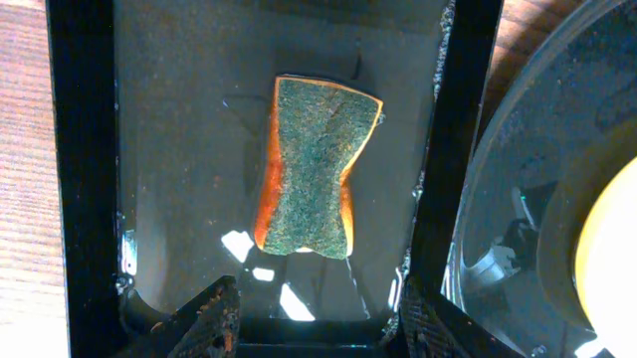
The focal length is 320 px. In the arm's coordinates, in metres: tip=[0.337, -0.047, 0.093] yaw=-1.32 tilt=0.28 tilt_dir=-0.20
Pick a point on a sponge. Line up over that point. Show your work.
Sponge: at (323, 117)
Going straight down, the gripper lands at: (301, 217)
Gap right in the picture ~ 0.011 m
Gap up in the picture ~ 0.050 m
Picture right, in the arm's axes = (cos(yaw), sin(yaw)) = (cos(-1.32), sin(-1.32)) = (0.248, -0.969)
Picture up, in the arm's axes = (-sin(yaw), cos(yaw)) = (0.969, 0.248)
Move = gap right * picture right + gap up * picture up = 0.011 * (0.248, -0.969) + 0.050 * (0.969, 0.248) = (0.051, 0.002) m
New position = tip + move = (0.337, -0.047) + (0.051, 0.002) = (0.388, -0.045) m
Length of the move = sqrt(0.051**2 + 0.002**2) = 0.051 m
Lined up to begin with (within 0.02 m)? 0.051 >= 0.02, so no
